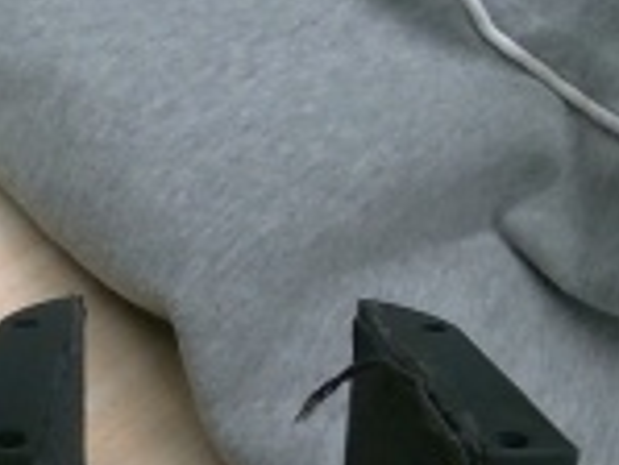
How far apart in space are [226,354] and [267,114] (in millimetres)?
51

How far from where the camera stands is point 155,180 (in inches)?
6.35

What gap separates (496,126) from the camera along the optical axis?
20.0 cm

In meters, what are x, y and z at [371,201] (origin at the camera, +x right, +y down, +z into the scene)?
(0.011, -0.006, 0.178)

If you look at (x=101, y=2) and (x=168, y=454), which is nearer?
(x=168, y=454)

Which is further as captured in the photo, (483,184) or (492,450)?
(483,184)

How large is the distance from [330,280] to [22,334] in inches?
3.36

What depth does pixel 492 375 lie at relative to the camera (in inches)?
3.63

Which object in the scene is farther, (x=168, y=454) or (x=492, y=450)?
(x=168, y=454)

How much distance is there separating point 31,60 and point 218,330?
2.58 inches

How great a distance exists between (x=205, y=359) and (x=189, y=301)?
10 mm

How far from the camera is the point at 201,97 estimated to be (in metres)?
0.175

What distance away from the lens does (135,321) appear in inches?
6.68

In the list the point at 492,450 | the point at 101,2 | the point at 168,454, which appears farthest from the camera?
the point at 101,2

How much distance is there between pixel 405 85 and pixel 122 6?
2.38 inches

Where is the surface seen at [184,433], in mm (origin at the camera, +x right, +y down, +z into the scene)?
(-23, 37, 160)

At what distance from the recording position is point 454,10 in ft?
0.697

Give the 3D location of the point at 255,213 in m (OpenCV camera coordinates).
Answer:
(-0.010, -0.003, 0.164)

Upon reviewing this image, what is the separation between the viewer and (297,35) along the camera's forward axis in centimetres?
19.6

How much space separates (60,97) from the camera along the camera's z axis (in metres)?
0.168

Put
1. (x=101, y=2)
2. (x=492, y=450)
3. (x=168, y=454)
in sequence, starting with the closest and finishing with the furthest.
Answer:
(x=492, y=450) → (x=168, y=454) → (x=101, y=2)

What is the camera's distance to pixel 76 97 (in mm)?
168

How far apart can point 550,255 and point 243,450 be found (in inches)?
3.20
